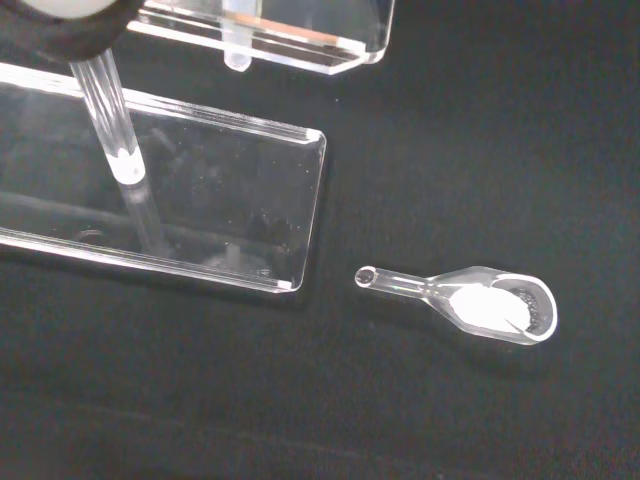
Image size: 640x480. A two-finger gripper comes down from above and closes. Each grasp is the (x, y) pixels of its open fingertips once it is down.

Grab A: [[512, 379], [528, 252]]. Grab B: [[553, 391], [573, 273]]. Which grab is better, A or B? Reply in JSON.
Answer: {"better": "A", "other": "slips"}

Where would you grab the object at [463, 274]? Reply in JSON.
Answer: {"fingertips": [[480, 363], [497, 247]]}

